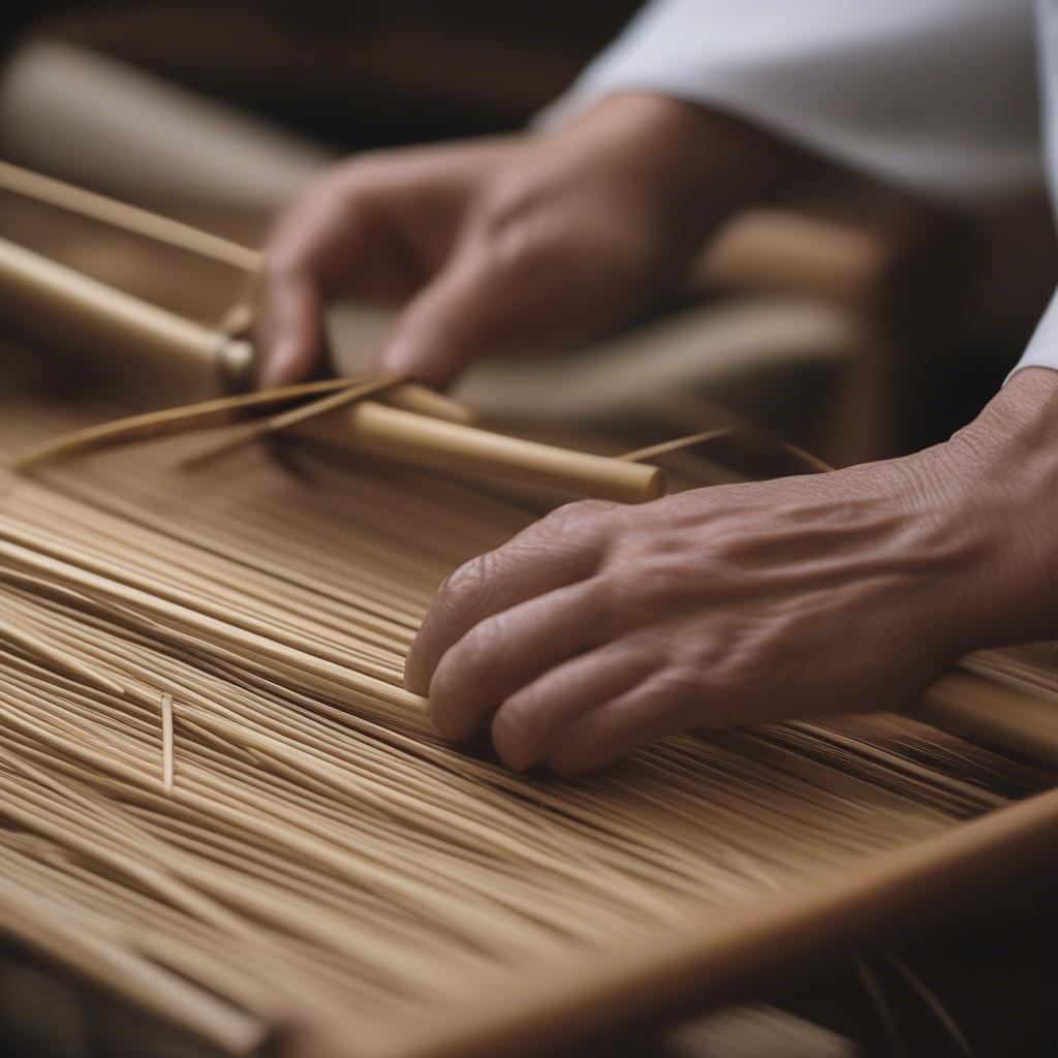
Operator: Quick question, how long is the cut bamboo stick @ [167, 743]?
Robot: The real-world length of the cut bamboo stick @ [167, 743] comes to approximately 2.3 centimeters.
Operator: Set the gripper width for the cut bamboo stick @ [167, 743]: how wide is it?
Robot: The true width of the cut bamboo stick @ [167, 743] is 0.2 centimeters.
